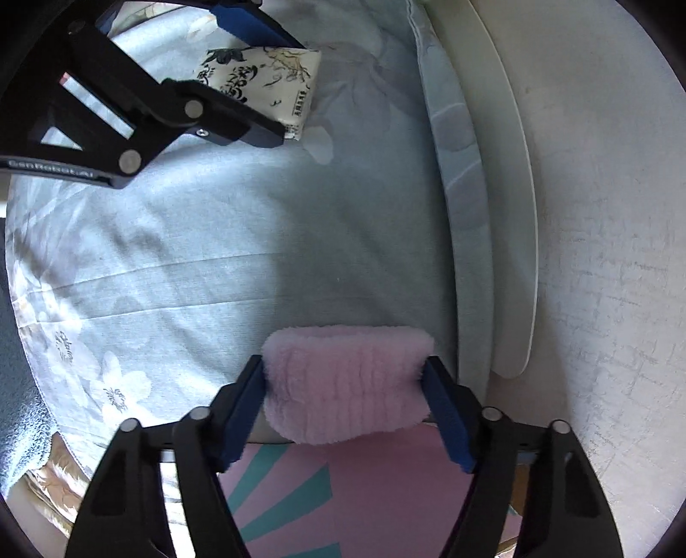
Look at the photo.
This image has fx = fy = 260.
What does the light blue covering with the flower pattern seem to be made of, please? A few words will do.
Woven fabric, perhaps cotton
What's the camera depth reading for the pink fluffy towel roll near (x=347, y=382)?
It's roughly 11 centimeters from the lens.
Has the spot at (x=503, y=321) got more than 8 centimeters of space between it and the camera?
Yes
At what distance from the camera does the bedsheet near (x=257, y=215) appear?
Roughly 12 centimeters.
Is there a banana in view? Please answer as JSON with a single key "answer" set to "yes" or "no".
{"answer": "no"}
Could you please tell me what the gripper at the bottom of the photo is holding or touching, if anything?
The gripper is holding a fluffy pink item between its two fingers.
